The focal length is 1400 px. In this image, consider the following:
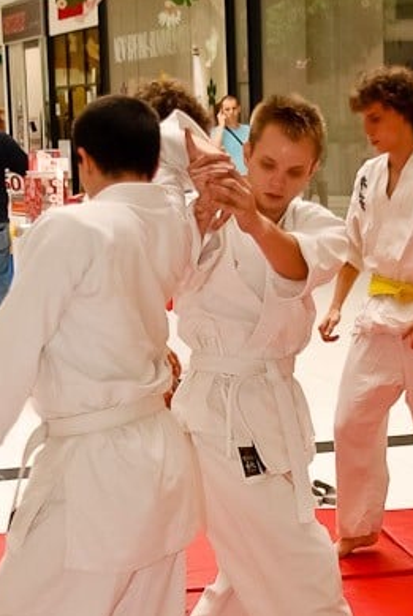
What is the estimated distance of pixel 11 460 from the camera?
6042 millimetres

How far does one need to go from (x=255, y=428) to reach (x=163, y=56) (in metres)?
15.7

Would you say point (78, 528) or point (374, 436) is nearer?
point (78, 528)

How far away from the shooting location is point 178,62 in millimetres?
17813

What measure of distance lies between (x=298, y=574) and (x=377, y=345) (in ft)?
5.12

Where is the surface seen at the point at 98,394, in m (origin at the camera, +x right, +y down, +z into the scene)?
(-0.19, 0.15, 2.50)

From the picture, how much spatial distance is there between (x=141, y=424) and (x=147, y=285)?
0.26m

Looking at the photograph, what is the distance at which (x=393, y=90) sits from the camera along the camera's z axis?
424cm

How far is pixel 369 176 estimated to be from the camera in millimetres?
4466

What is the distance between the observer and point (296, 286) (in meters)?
2.94

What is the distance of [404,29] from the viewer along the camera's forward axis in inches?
495

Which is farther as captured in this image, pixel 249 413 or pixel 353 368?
pixel 353 368

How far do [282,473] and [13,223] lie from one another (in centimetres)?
1229

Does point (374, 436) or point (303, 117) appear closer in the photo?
point (303, 117)

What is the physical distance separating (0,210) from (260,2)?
23.5ft

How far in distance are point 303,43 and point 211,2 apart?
2167 mm

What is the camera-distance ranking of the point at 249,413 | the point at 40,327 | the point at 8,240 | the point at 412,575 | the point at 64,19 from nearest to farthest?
the point at 40,327, the point at 249,413, the point at 412,575, the point at 8,240, the point at 64,19

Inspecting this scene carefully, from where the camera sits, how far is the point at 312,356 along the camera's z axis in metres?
8.69

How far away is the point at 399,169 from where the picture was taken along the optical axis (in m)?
4.33

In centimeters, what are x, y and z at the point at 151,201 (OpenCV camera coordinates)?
(-10, -20, 259)

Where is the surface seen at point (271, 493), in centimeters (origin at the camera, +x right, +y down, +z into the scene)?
(13, 39, 289)

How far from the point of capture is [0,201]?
29.8 feet

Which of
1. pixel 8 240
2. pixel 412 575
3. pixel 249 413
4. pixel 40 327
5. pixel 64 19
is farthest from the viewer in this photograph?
pixel 64 19
